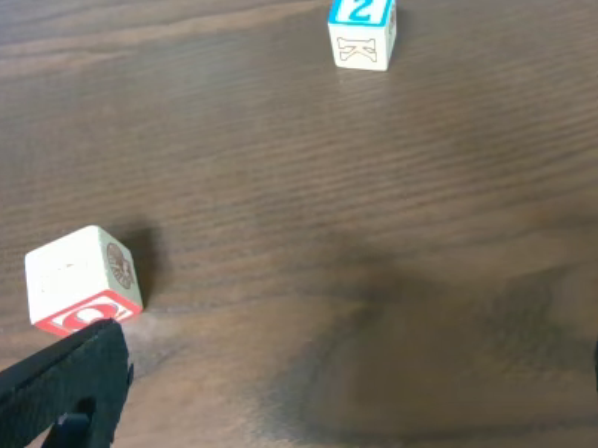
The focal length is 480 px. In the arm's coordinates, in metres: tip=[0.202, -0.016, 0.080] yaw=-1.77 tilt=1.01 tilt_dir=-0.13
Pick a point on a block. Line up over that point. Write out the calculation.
Block: at (361, 20)
Going straight down, the gripper lands at: (384, 416)
Offset right in the image: about -0.005 m
Offset up in the image: about 0.170 m
Image right, in the arm's axes = (cos(yaw), sin(yaw)) = (cos(-1.77), sin(-1.77)) = (-0.198, -0.980)
Image up, in the arm's axes = (-sin(yaw), cos(yaw)) = (0.980, -0.198)
Move = offset right * image right + offset up * image up = -0.005 * (-0.198, -0.980) + 0.170 * (0.980, -0.198) = (0.168, -0.029) m
Goal = tip + move = (0.202, -0.016) + (0.168, -0.029) = (0.370, -0.045) m
Length of the move = sqrt(0.168^2 + (-0.029)^2) = 0.170 m
Lined up to begin with (within 0.02 m)? 0.170 >= 0.02, so no
